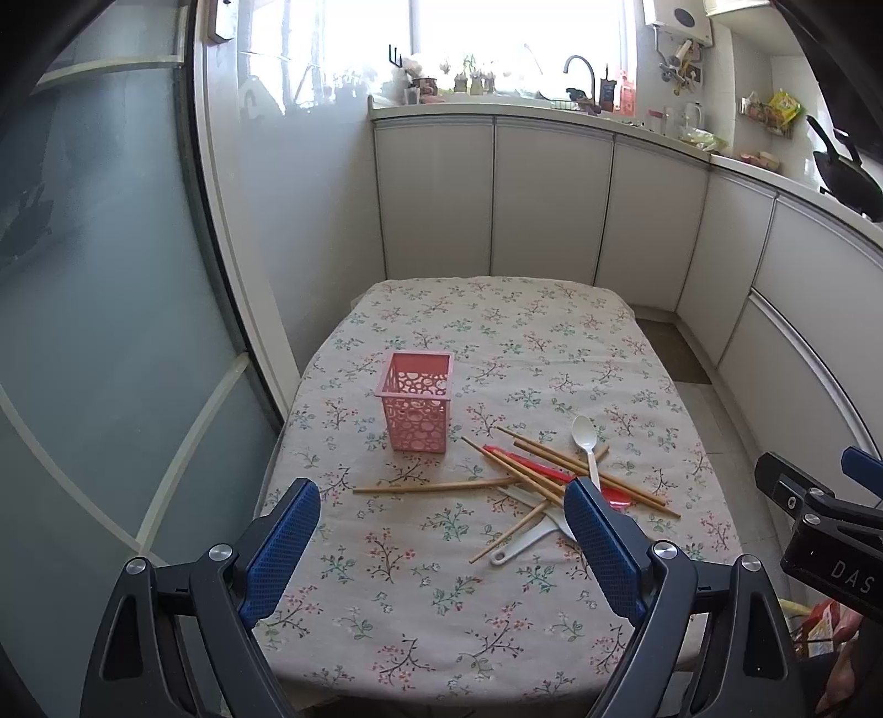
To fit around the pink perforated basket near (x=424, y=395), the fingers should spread 71 millimetres.
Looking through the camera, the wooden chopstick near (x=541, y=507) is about 341 millimetres away.
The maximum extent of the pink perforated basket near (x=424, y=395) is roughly 119 millimetres.
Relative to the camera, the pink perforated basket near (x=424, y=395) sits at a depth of 341 millimetres.
